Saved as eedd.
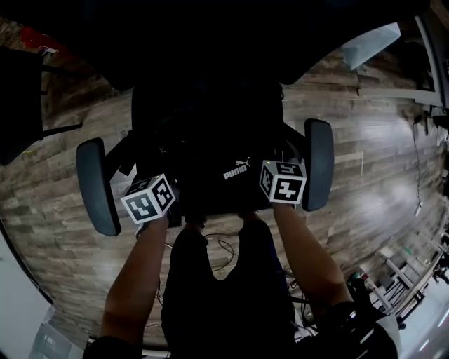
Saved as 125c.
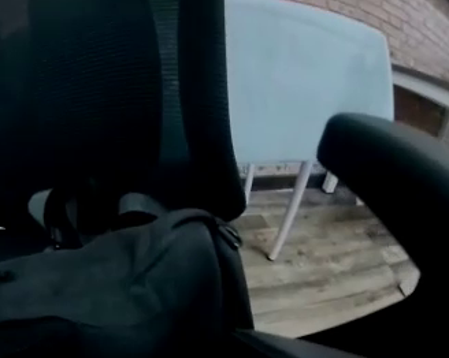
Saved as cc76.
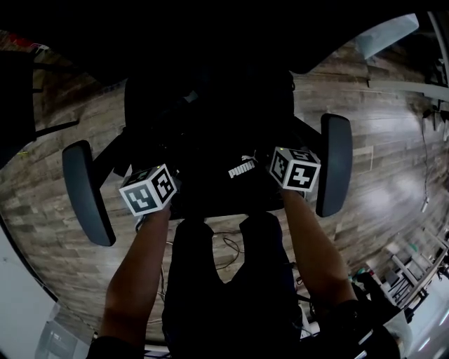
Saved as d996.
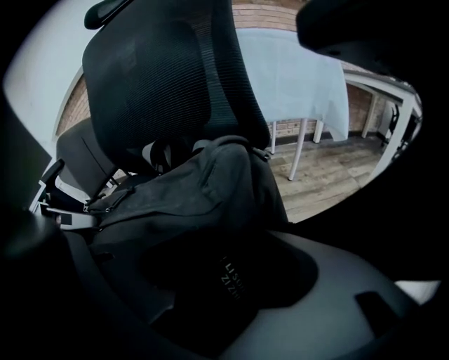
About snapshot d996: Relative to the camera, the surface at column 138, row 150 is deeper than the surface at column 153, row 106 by 6.8 cm.
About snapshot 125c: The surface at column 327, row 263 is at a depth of 83.5 cm.
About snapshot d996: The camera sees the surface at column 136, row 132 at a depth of 18.5 cm.
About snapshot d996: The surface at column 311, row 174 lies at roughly 68.8 cm from the camera.
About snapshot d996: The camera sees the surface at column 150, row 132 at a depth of 18.4 cm.
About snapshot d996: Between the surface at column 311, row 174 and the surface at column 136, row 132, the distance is 99.0 cm.
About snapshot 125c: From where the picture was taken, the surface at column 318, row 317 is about 61.7 cm away.
